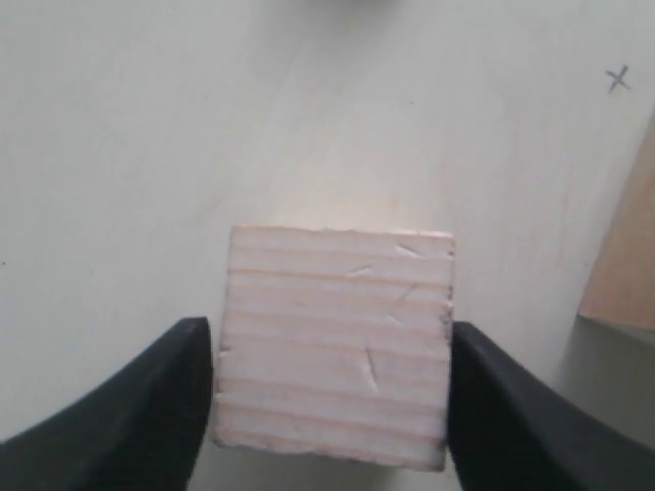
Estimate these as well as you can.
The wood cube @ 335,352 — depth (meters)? about 0.107 meters
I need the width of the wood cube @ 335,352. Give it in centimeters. about 4.9 centimeters
